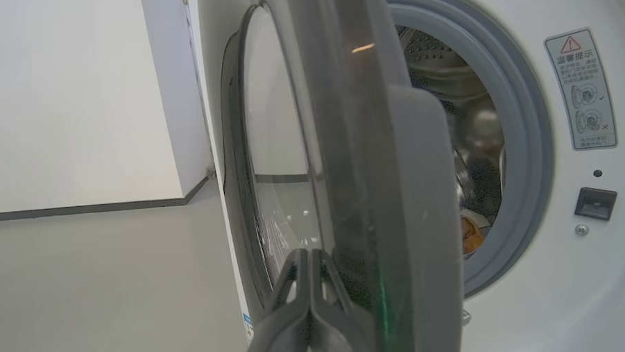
Input: Depth estimate for the surface at [115, 244], please. (Unit: meters) Tell me briefly.
Output: 1.20 meters or so.
Input: The surface at [178, 114] is further than the surface at [96, 36] by how much (meters)? Tell me briefly.
Output: by 0.23 meters
Input: What distance is there between the surface at [115, 244] and the surface at [30, 91] (meters)? Answer in a sentence.
Output: That's roughly 0.82 meters.
